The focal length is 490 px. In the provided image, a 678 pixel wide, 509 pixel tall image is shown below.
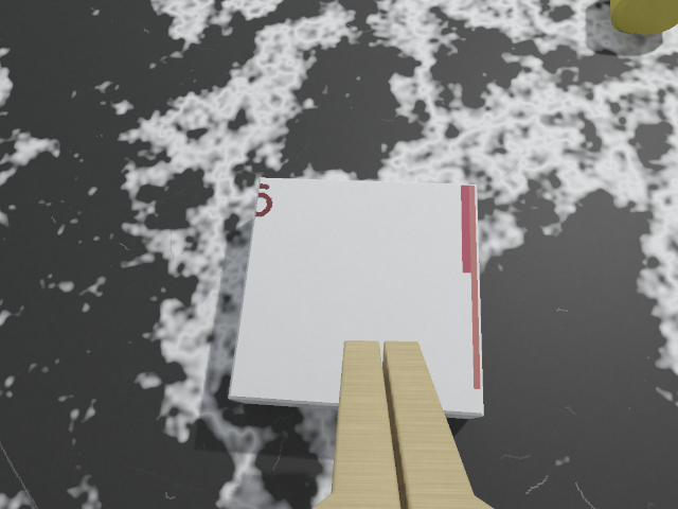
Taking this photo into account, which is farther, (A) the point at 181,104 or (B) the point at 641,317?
(A) the point at 181,104

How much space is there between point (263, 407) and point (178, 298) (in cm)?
5.1

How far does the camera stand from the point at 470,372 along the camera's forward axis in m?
0.142

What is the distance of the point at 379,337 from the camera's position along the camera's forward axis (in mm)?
147

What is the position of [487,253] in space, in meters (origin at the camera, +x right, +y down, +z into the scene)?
(0.054, 0.000, 0.178)

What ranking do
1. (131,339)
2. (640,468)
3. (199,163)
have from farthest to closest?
(199,163)
(131,339)
(640,468)

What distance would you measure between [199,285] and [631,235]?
157 mm

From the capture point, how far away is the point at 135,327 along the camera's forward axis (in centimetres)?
17.6

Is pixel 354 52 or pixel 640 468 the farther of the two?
pixel 354 52

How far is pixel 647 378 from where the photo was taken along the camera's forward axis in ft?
0.524

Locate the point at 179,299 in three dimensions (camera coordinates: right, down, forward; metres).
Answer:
(-0.058, 0.016, 0.179)

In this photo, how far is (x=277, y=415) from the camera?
163mm

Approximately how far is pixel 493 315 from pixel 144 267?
5.03 inches

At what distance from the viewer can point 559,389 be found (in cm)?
16.0

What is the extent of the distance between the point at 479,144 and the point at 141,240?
0.446 feet

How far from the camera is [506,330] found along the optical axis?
16.8 centimetres

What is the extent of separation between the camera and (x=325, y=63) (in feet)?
0.696
